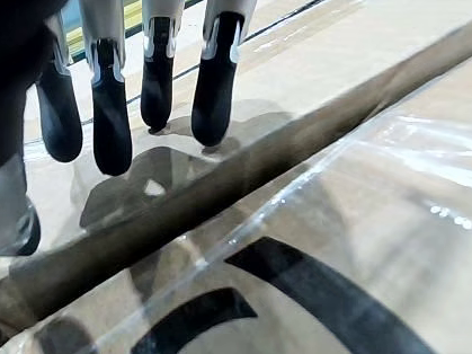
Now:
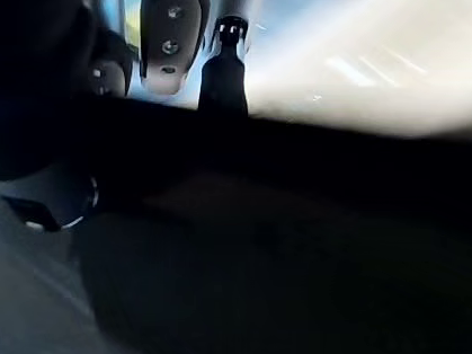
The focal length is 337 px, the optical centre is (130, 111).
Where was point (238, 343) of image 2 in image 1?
out of view
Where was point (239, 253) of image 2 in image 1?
out of view
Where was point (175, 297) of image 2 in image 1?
out of view
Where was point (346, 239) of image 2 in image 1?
out of view
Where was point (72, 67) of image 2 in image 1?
on the gripper
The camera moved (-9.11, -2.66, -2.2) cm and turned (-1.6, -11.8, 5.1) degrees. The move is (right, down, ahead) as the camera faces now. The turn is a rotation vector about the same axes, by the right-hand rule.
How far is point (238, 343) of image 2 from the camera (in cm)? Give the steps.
In image 1: out of view, so can't triangulate
Estimated depth ≈ 6.8 cm
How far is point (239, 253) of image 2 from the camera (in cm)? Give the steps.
In image 1: out of view, so can't triangulate
Estimated depth ≈ 7.3 cm
